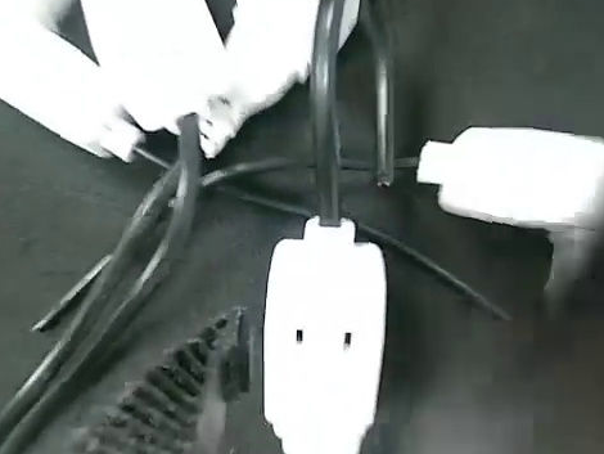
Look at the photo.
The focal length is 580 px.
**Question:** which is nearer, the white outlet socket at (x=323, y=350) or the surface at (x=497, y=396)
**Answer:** The white outlet socket at (x=323, y=350) is closer to the camera.

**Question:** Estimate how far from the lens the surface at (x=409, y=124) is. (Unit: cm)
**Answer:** The camera is 17.6 cm from the surface at (x=409, y=124).

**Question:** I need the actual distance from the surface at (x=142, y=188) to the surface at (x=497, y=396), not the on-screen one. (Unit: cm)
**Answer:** Straight line: 12.4 cm.

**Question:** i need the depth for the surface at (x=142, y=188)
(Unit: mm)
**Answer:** Approximately 181 mm.

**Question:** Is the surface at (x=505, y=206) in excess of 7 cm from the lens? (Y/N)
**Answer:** Y

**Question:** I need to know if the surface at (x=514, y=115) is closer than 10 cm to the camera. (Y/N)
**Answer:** N

